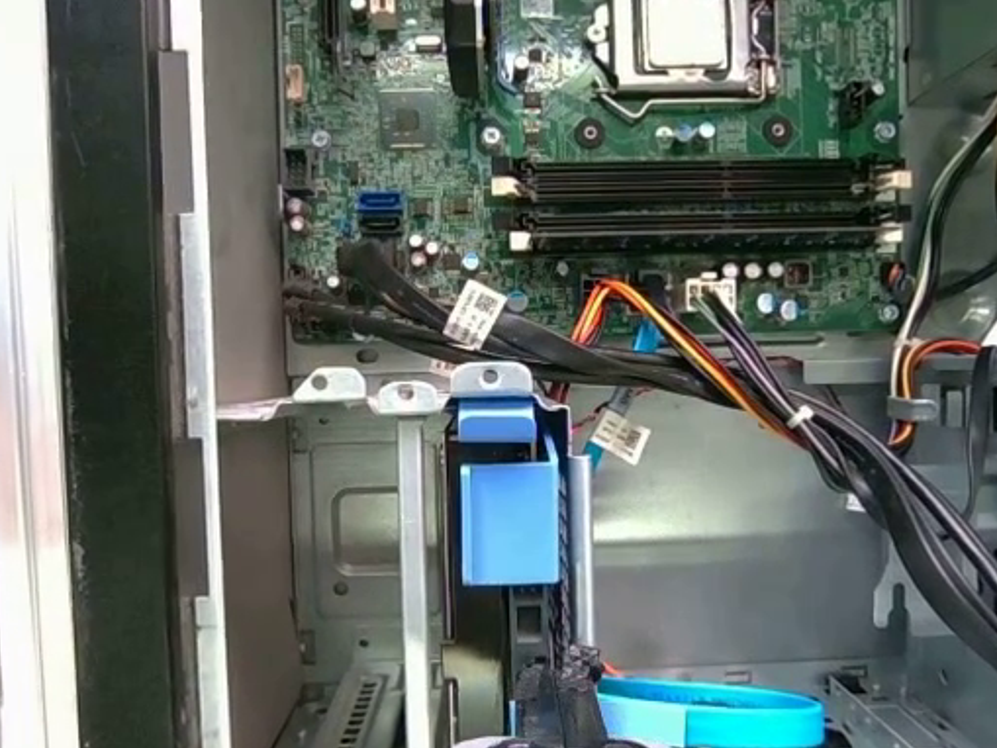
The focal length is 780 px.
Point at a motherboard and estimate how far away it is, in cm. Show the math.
Location: (543, 104)
Endpoints: (284, 126), (898, 126)
Span in pixels = 898 - 284 = 614 px
Actual span: about 24.4 cm
Depth = focal length * actual span / span in pixels = 780 * 24.4 / 614 = 31.0 cm
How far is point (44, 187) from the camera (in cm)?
31.7
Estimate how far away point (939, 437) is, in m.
0.28
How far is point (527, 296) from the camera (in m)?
0.30
